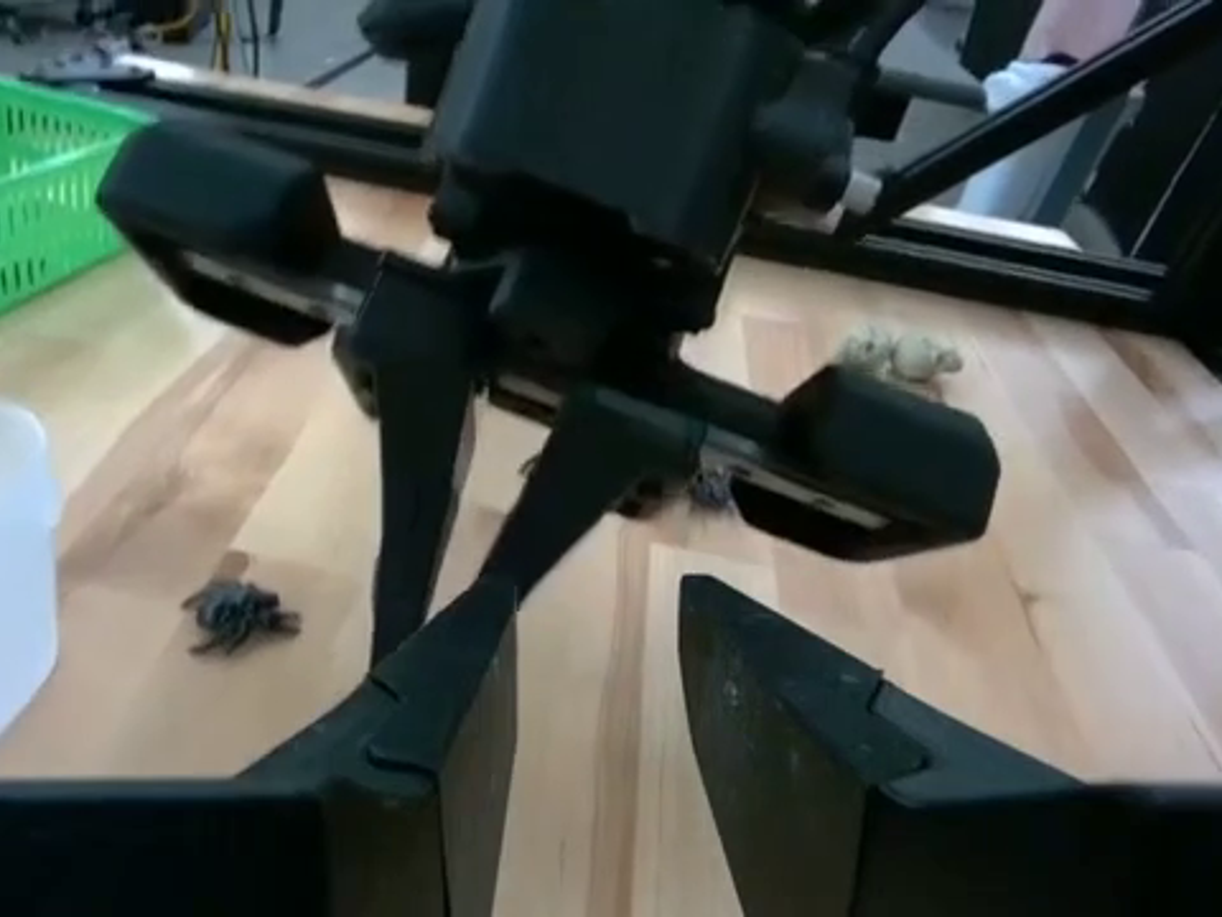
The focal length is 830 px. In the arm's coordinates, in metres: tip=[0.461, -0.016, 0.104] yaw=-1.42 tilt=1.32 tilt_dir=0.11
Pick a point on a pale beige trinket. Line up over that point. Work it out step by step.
Pale beige trinket: at (894, 357)
Where the gripper would land: below the picture
Error right in the picture ~ 0.184 m
Error up in the picture ~ 0.286 m
Picture right, in the arm's axes = (cos(yaw), sin(yaw)) = (cos(-1.42), sin(-1.42)) = (0.150, -0.989)
Picture up, in the arm's axes = (-sin(yaw), cos(yaw)) = (0.989, 0.150)
Move = error right * picture right + error up * picture up = 0.184 * (0.150, -0.989) + 0.286 * (0.989, 0.150) = (0.310, -0.139) m
Target = tip + move = (0.461, -0.016) + (0.310, -0.139) = (0.771, -0.155) m
Length of the move = sqrt(0.310**2 + (-0.139)**2) = 0.340 m
Already lined up (within 0.02 m)? 0.340 >= 0.02, so no
